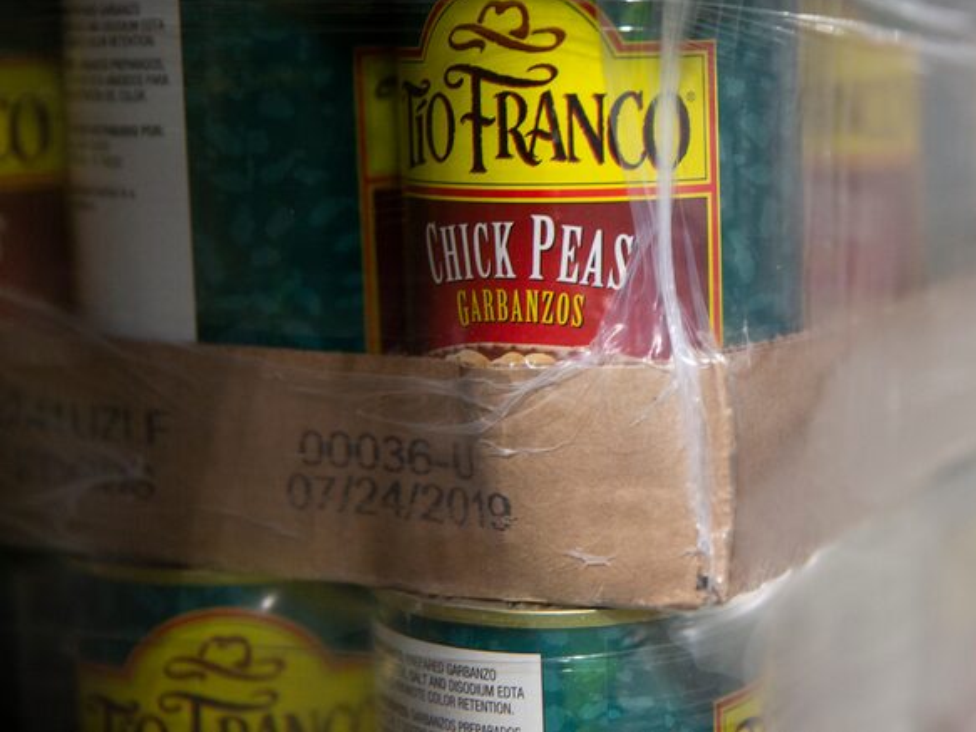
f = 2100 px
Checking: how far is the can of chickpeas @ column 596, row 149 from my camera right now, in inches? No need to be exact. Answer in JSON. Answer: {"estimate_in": 14}
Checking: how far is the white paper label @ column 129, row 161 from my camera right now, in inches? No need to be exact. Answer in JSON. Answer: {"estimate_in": 16}
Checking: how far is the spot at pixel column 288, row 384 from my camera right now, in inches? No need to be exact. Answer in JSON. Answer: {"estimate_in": 15}
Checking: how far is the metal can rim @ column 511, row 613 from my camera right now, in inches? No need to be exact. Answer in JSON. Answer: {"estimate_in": 15}
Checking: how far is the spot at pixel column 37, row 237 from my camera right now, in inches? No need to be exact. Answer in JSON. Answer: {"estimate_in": 16}
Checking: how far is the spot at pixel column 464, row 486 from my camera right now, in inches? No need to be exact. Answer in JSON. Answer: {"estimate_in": 15}
